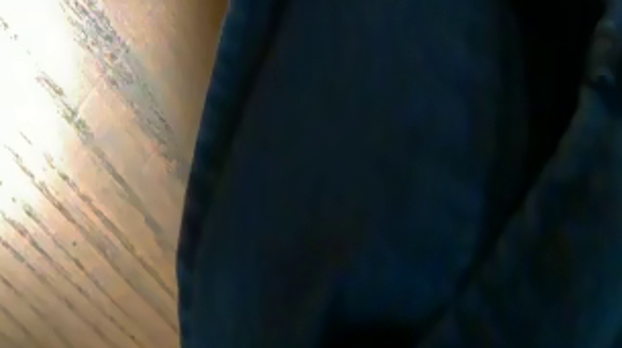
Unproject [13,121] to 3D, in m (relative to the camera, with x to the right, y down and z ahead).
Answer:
(-0.066, -0.012, 0.145)

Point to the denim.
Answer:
(582, 255)

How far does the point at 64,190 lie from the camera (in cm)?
15.4

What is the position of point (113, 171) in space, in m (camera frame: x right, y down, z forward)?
(-0.047, 0.000, 0.156)

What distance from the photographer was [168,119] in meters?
0.154

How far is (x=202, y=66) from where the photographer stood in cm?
15.1

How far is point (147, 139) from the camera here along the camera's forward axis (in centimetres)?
15.5

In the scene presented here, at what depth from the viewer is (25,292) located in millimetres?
162

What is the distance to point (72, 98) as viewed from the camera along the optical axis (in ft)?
0.482

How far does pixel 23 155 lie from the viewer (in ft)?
0.488

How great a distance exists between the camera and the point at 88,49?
0.471 ft
